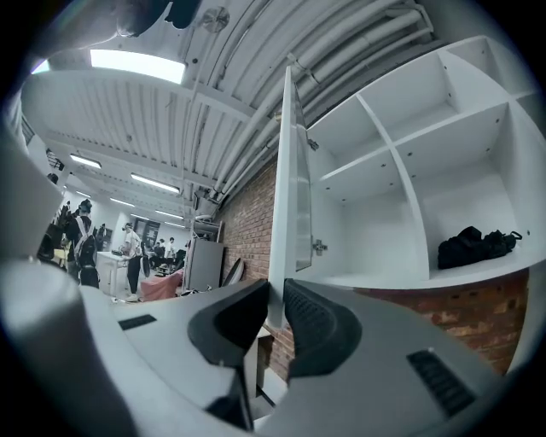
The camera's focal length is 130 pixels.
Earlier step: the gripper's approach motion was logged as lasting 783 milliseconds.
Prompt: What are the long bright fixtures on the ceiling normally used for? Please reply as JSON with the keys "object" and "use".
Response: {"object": "ceiling light", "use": "illuminating the room"}

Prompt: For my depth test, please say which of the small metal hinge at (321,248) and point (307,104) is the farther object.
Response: Probably point (307,104).

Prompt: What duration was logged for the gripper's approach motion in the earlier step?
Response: The approach motion was logged as lasting 783 milliseconds.

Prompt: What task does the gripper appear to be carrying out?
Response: The gripper appears to be opening or closing the door of a white cabinet.

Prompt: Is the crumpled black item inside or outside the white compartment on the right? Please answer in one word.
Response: Inside

